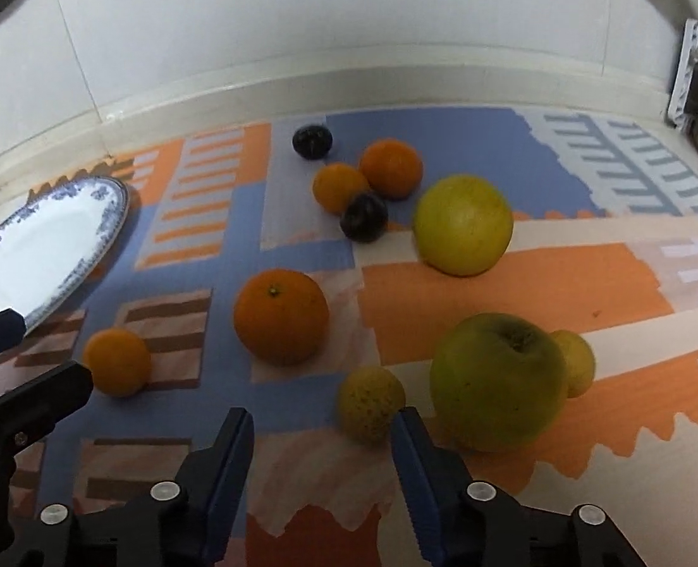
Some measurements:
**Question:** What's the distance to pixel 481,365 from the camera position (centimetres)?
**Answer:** 11.4cm

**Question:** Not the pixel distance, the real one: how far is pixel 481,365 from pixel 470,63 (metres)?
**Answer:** 0.348m

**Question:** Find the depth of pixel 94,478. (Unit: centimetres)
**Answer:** 12.9cm

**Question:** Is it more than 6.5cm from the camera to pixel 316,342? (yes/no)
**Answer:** yes

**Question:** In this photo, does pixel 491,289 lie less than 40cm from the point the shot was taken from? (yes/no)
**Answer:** yes

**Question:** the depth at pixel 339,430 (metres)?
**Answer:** 0.144m

